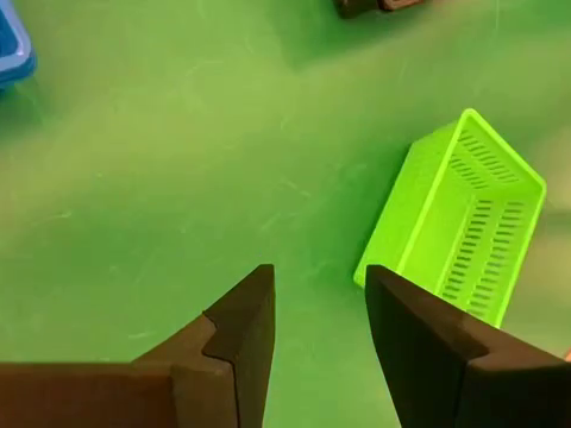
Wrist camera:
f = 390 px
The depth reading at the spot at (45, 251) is 0.207 m.
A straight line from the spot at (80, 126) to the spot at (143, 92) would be 0.040 m long.
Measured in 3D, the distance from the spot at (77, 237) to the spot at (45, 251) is 0.017 m.
